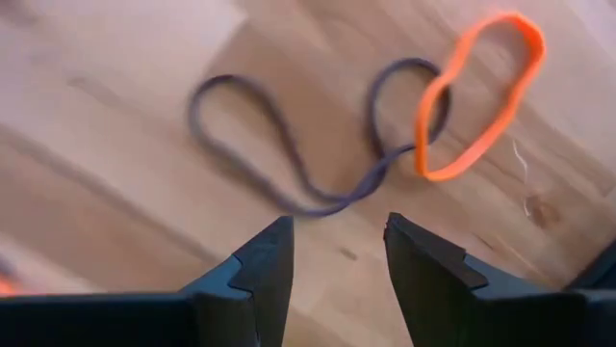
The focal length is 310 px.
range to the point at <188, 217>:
13.2 cm
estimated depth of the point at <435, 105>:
12.9 cm
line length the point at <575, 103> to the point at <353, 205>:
10.7 cm
